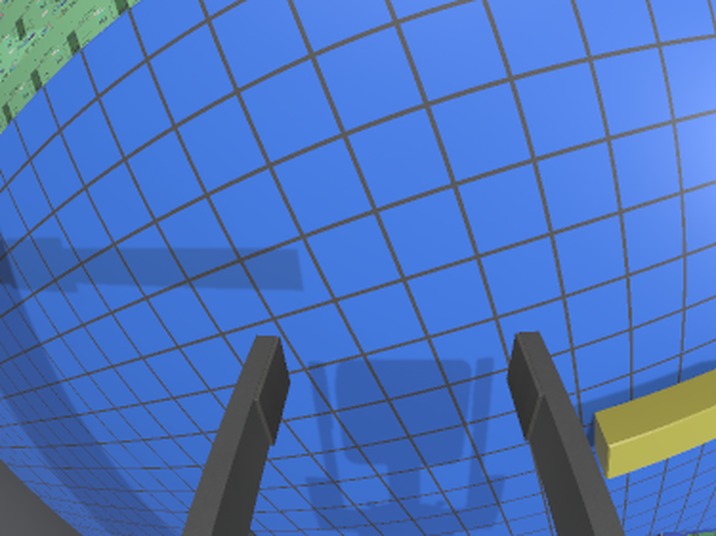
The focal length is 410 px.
(1) Depth reading at pixel [676, 397]?
A) 7.6 centimetres
B) 15.1 centimetres
Solution: B)
(2) Depth reading at pixel [287, 243]?
A) 14.9 centimetres
B) 6.8 centimetres
Solution: A)
(3) Depth reading at the block at [676, 418]?
A) 14.2 centimetres
B) 4.0 centimetres
C) 7.5 centimetres
D) 26.7 centimetres
Solution: A)
